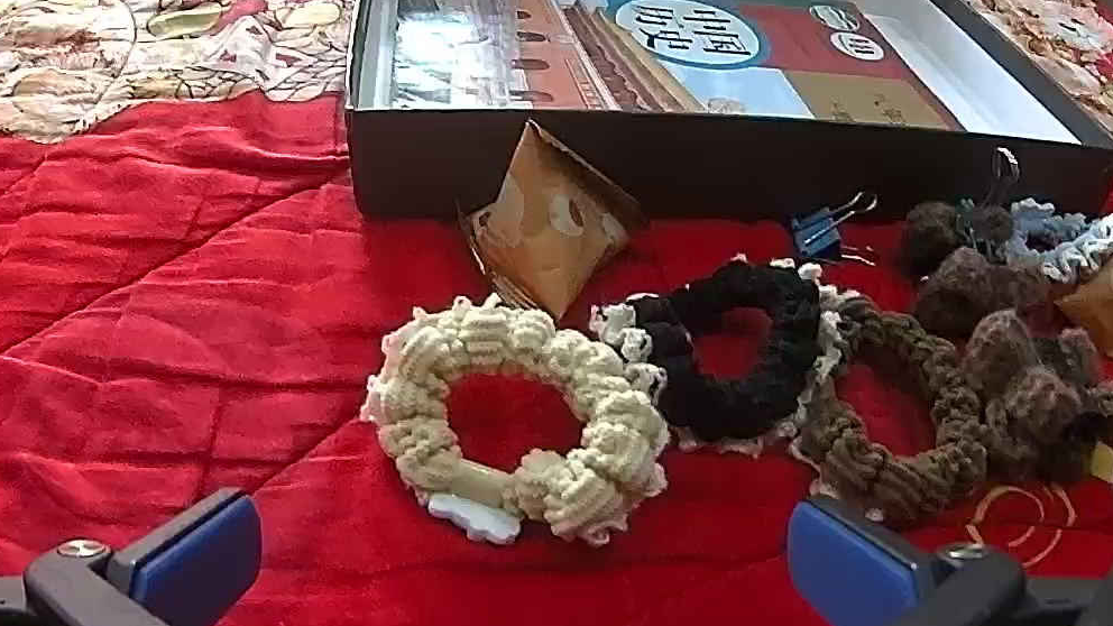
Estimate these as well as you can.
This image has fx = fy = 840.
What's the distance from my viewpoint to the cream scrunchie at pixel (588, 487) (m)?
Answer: It's 0.174 m away.
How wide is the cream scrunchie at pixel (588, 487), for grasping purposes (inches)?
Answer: 2.8 in, roughly.
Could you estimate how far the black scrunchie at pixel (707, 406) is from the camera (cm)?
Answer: 20.4 cm, roughly.
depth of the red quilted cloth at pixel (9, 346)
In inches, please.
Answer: Approximately 8.6 in.
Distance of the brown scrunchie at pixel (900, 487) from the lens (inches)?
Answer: Its depth is about 7.4 in.
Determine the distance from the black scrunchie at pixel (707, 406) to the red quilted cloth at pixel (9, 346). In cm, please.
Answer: Straight line: 20.3 cm.
